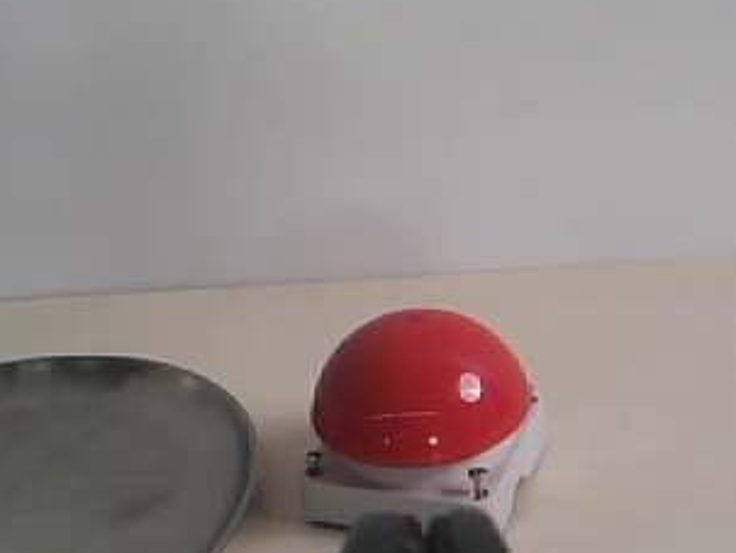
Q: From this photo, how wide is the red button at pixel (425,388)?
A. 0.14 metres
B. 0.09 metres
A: B
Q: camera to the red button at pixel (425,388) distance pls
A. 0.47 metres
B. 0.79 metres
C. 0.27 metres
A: A
